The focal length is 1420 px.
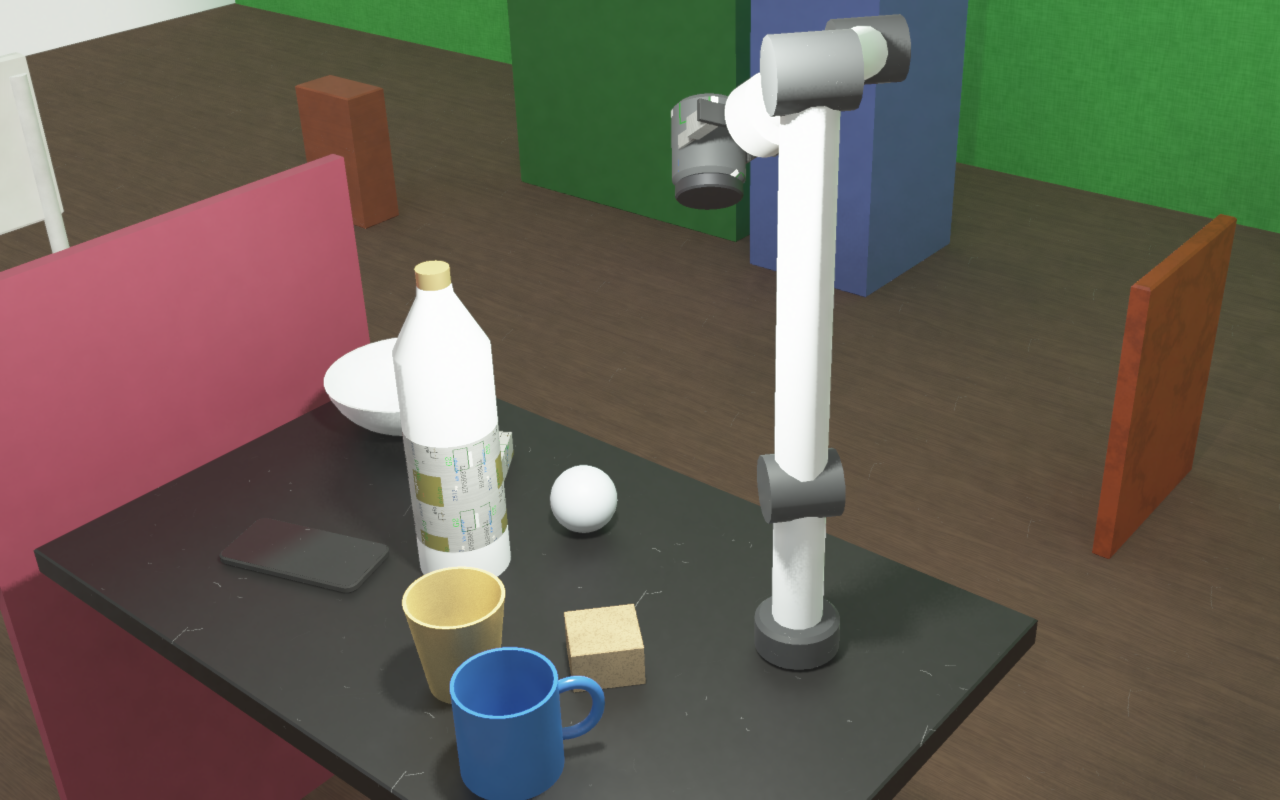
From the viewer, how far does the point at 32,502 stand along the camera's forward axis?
59.65 inches

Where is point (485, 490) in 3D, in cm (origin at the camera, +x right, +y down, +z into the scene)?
(-14.3, 8.3, 131.4)

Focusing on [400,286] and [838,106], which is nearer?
[838,106]

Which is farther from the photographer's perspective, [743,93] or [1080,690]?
[1080,690]

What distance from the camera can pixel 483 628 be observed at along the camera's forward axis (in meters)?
1.165

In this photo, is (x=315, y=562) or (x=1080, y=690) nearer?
(x=315, y=562)

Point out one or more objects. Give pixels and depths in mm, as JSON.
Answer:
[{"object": "cup", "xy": [453, 607], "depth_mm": 1235}, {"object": "mug", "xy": [519, 739], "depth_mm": 1077}]

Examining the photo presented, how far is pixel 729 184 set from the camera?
1401 millimetres

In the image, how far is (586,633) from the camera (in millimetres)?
1220

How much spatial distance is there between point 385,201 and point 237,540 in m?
2.508

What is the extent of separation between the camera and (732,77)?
11.239 ft

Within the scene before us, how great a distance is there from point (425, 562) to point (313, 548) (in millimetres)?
126

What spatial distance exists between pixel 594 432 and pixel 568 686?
1717 millimetres

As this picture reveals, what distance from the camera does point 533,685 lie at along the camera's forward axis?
1.146 meters

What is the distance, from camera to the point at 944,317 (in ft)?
10.550

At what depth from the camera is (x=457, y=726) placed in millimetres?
1096

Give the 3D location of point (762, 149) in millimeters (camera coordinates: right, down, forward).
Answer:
(115, -236, 1341)

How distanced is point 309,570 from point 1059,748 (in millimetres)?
1159
